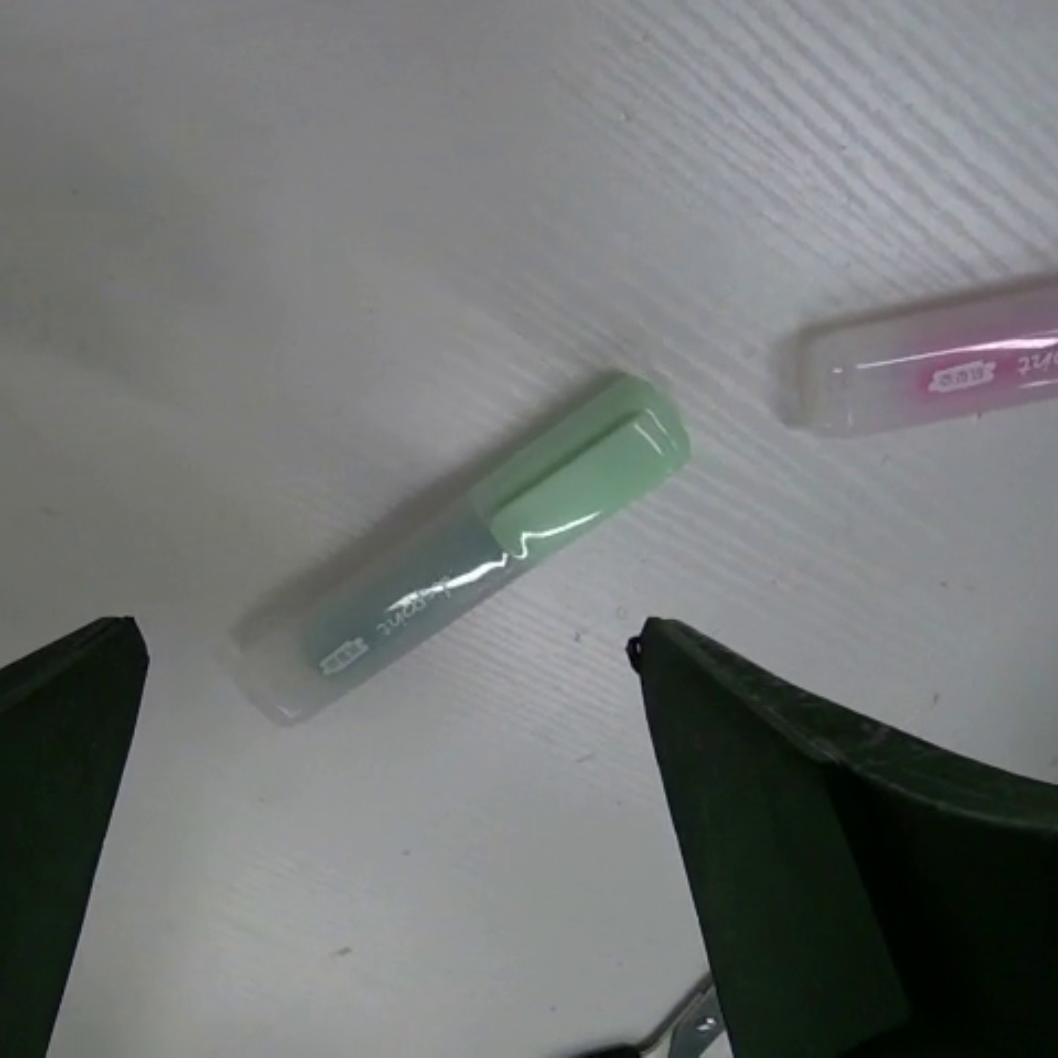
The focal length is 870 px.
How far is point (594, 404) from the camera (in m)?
0.19
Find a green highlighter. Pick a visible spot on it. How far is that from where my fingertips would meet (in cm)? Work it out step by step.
Where the fingertips would meet: at (388, 635), depth ≈ 14.9 cm
Green highlighter: at (620, 441), depth ≈ 17.7 cm
Forward = object depth - fingertip depth = 17.7 - 14.9 = 2.8 cm
Right of the fingertips ≈ 4.7 cm
Down from the fingertips ≈ -3.7 cm
Distance = √(forward² + right² + down²) = √(2.8² + 4.7² + (-3.7)²) = 6.6 cm
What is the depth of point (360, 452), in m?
0.19
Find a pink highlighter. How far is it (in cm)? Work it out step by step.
Position in the image: (997, 351)
Edges: (953, 300), (974, 412)
Apparent size = √((974 - 953)² + (412 - 300)²) = 114 px
Real size ≈ 2.4 cm
Distance from the camera = focal length · real size / apparent size = 870 · 2.4 / 114 = 18.3 cm
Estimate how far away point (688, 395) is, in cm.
18.9
